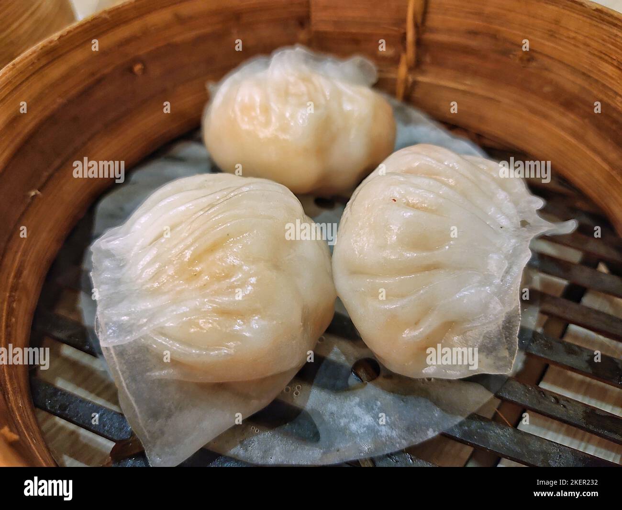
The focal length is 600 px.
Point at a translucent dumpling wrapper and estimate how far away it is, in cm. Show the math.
Position in the image: (208, 306)
Endpoints: (151, 462), (255, 178)
Size in the image = √((255 - 151)² + (462 - 178)²) = 302 px
True size ≈ 6.0 cm
Depth = focal length · true size / size in the image = 600 · 6.0 / 302 = 11.9 cm
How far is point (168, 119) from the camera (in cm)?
16.3
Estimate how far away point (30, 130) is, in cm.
13.3
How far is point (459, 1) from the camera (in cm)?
14.8
